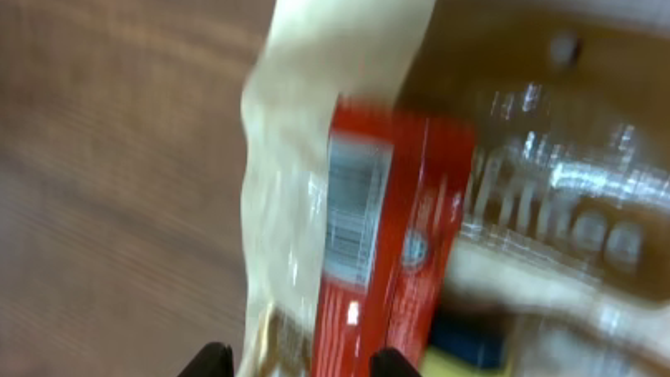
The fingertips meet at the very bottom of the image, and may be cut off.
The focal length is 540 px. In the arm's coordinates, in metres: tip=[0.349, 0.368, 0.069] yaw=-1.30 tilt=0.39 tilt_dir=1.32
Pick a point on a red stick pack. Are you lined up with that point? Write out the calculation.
Red stick pack: pixel (402, 153)
Spot straight below the gripper: (357, 289)
Error right in the image ≈ 0.008 m
Error up in the image ≈ 0.033 m
Image right, in the arm's axes = (cos(yaw), sin(yaw)) = (cos(-1.30), sin(-1.30)) = (0.267, -0.964)
Image up, in the arm's axes = (-sin(yaw), cos(yaw)) = (0.964, 0.267)
Move = error right * image right + error up * image up = 0.008 * (0.267, -0.964) + 0.033 * (0.964, 0.267) = (0.034, 0.001) m
New position = tip + move = (0.349, 0.368) + (0.034, 0.001) = (0.383, 0.369) m
Distance to move = sqrt(0.034^2 + 0.001^2) = 0.034 m
Lined up (within 0.02 m)? 0.034 >= 0.02, so no
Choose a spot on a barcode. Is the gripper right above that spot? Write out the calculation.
Barcode: pixel (357, 176)
Spot straight below the gripper: (357, 289)
Error right in the image ≈ -0.002 m
Error up in the image ≈ 0.027 m
Image right, in the arm's axes = (cos(yaw), sin(yaw)) = (cos(-1.30), sin(-1.30)) = (0.267, -0.964)
Image up, in the arm's axes = (-sin(yaw), cos(yaw)) = (0.964, 0.267)
Move = error right * image right + error up * image up = -0.002 * (0.267, -0.964) + 0.027 * (0.964, 0.267) = (0.025, 0.009) m
New position = tip + move = (0.349, 0.368) + (0.025, 0.009) = (0.374, 0.377) m
Distance to move = sqrt(0.025^2 + 0.009^2) = 0.027 m
Lined up (within 0.02 m)? 0.027 >= 0.02, so no
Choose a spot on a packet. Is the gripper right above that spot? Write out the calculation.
Packet: pixel (660, 137)
Spot straight below the gripper: (357, 289)
Error right in the image ≈ 0.061 m
Error up in the image ≈ 0.038 m
Image right, in the arm's axes = (cos(yaw), sin(yaw)) = (cos(-1.30), sin(-1.30)) = (0.267, -0.964)
Image up, in the arm's axes = (-sin(yaw), cos(yaw)) = (0.964, 0.267)
Move = error right * image right + error up * image up = 0.061 * (0.267, -0.964) + 0.038 * (0.964, 0.267) = (0.053, -0.049) m
New position = tip + move = (0.349, 0.368) + (0.053, -0.049) = (0.402, 0.319) m
Distance to move = sqrt(0.053^2 + (-0.049)^2) = 0.072 m
Lined up (within 0.02 m)? 0.072 >= 0.02, so no
